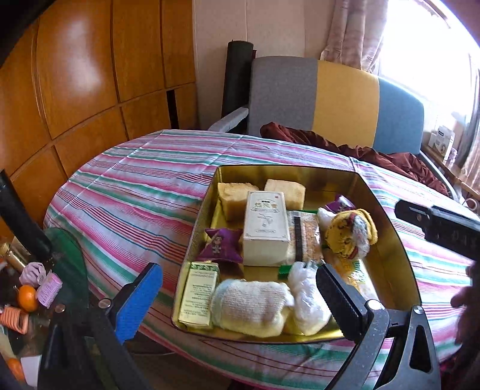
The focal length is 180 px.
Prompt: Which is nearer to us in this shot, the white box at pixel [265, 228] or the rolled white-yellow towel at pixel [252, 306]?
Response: the rolled white-yellow towel

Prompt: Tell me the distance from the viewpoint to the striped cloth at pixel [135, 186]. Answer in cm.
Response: 37.8 cm

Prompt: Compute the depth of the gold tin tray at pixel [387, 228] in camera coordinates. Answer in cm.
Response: 20.9 cm

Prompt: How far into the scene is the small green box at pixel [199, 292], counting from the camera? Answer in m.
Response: 0.171 m

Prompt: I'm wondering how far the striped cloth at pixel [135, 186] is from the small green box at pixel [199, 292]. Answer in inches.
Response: 12.6 in

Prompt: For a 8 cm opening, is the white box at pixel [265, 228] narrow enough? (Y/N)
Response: Y

